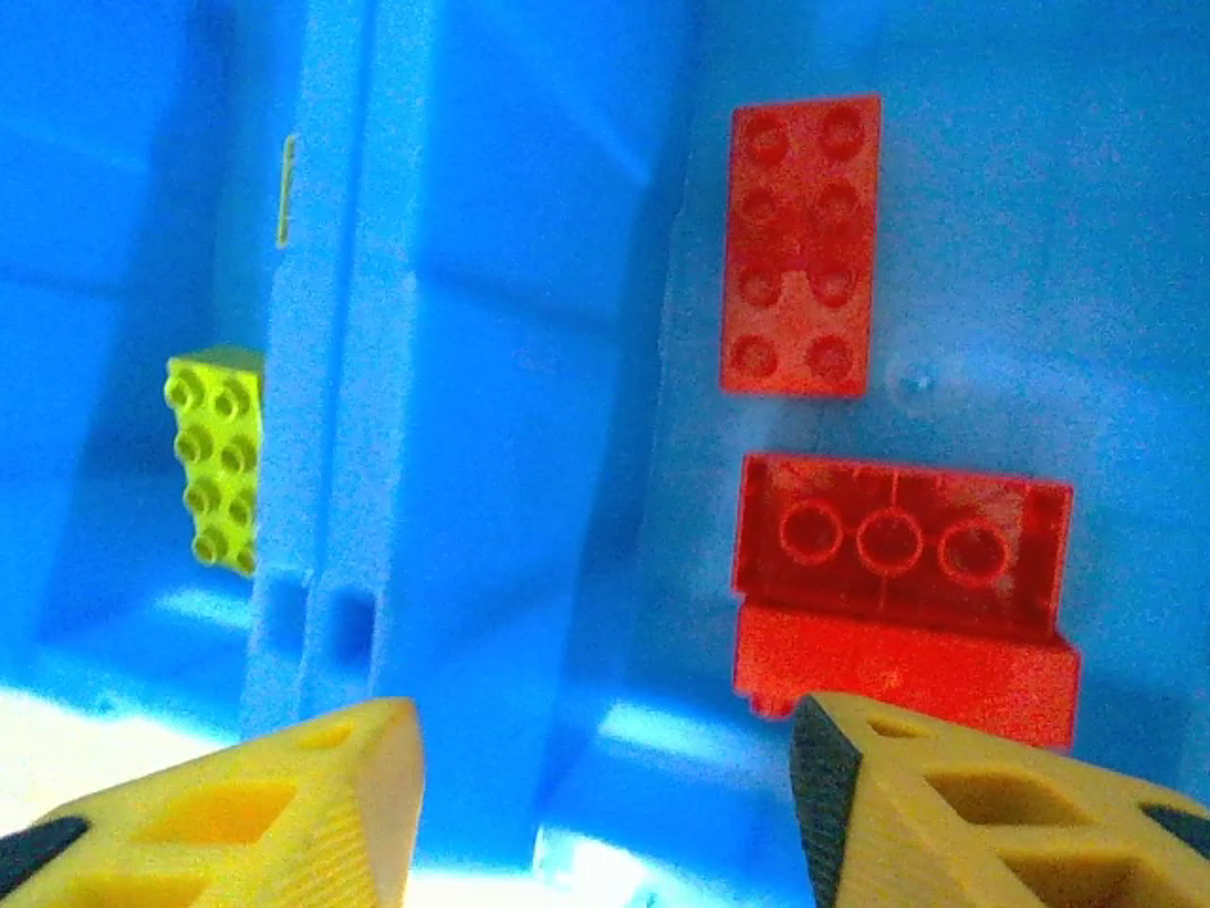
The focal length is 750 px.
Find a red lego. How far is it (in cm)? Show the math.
Location: (804, 248)
Opposite edges: (794, 396), (807, 101)
Span in the image = √((807 - 794)² + (396 - 101)²) = 295 px
Real span ≈ 6.4 cm
Distance = focal length · real span / span in the image = 750 · 6.4 / 295 = 16.3 cm
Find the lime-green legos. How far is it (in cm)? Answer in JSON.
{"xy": [210, 464], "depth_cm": 20.6}
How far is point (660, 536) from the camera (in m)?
0.194
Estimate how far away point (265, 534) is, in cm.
9.8
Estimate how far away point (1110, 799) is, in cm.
6.4
